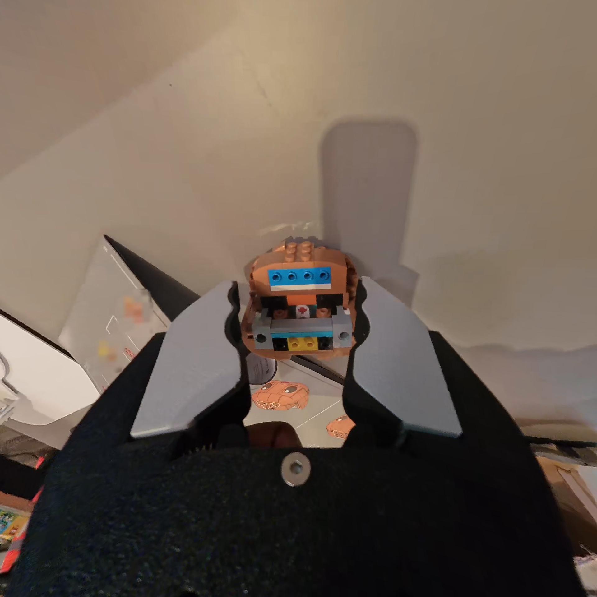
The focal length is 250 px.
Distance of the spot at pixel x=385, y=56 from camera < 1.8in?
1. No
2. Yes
1
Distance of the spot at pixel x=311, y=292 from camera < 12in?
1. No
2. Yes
2
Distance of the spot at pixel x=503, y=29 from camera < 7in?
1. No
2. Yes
2
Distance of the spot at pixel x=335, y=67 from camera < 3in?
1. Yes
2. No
2
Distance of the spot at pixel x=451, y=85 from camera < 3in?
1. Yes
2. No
2
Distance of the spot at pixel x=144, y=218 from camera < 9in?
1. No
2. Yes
2
